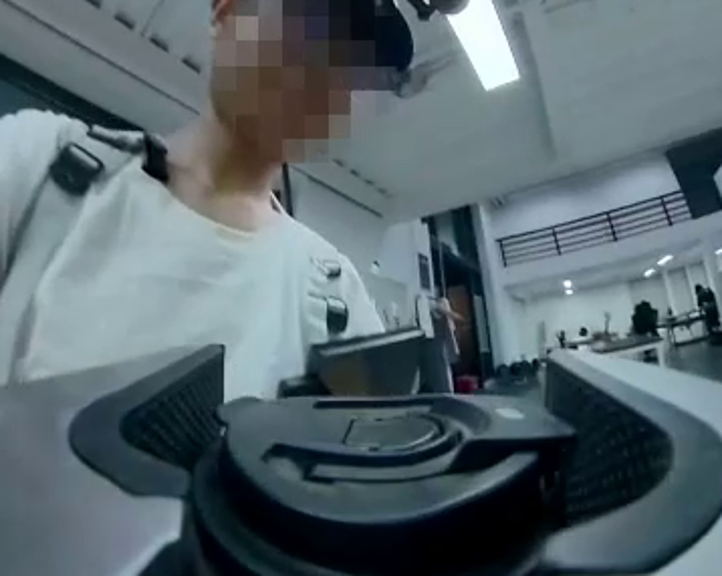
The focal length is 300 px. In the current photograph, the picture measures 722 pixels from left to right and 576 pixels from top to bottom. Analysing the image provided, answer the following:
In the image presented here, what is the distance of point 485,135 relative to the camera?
81.75 inches

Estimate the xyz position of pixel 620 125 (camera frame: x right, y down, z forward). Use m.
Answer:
(2.236, -1.261, 1.822)

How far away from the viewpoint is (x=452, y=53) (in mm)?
1316

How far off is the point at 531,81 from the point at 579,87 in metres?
0.43

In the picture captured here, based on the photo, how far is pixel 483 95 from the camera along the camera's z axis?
1.65 metres

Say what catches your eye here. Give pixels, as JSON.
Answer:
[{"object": "lid", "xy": [374, 504]}]

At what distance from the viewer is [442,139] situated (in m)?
2.14

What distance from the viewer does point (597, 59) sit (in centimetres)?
122.3

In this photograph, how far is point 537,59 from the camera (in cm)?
109.8

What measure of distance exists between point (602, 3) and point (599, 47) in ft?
1.12

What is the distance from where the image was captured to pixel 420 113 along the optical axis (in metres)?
1.84

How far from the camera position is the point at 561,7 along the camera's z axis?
93.0cm

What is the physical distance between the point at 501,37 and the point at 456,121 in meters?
1.06

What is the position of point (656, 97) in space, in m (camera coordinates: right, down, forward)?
(2.334, -1.335, 1.435)
